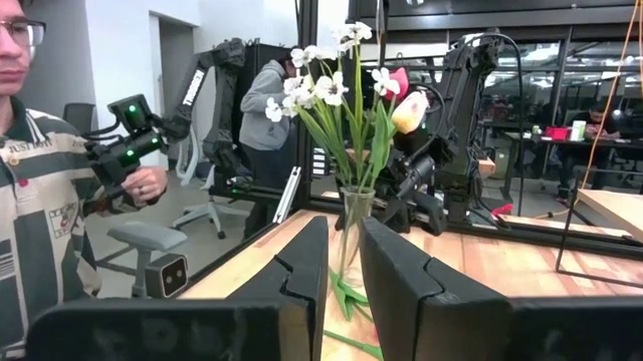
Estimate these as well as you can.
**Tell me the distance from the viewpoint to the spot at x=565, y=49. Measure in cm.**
401.4 centimetres.

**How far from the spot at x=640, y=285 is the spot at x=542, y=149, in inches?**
Just about 165.1 inches.

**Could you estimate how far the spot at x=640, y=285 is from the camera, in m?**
It's about 0.508 metres away.

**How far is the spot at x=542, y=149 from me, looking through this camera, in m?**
I'd say 4.007 metres.

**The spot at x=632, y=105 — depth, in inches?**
Maybe 144.4 inches.

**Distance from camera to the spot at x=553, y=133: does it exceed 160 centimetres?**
Yes

